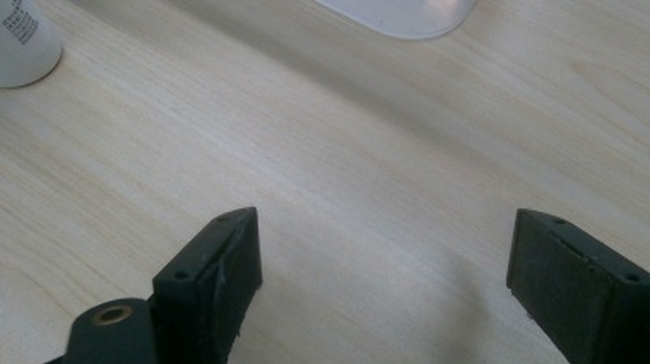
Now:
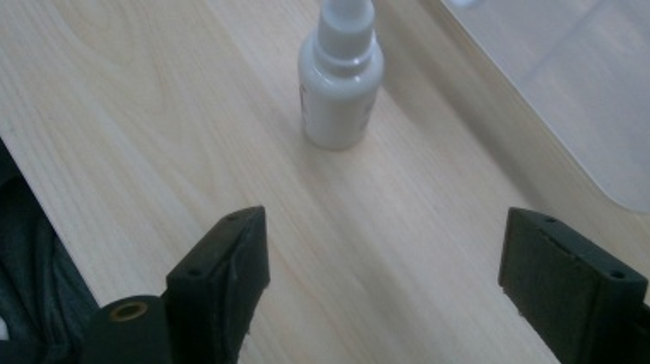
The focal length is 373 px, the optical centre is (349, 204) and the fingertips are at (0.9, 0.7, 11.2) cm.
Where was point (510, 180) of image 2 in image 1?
[281, 62]
